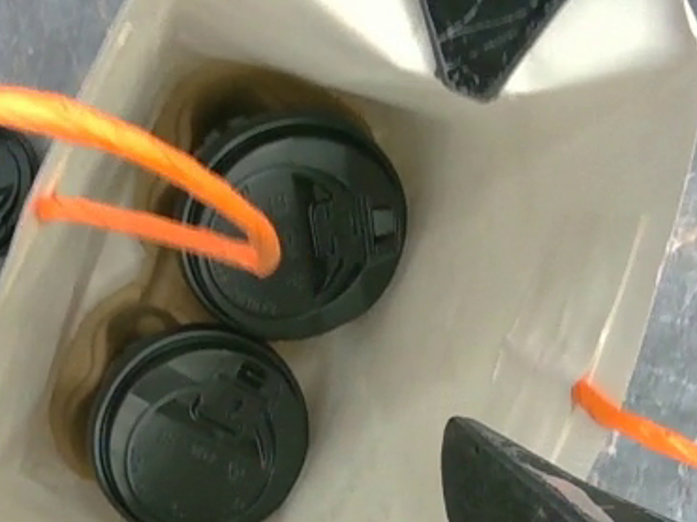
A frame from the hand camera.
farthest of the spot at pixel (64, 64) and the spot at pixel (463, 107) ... spot at pixel (64, 64)
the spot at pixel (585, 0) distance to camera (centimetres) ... 18.4
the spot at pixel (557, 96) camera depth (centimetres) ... 20.0
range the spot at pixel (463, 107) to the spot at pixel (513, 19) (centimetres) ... 4.2
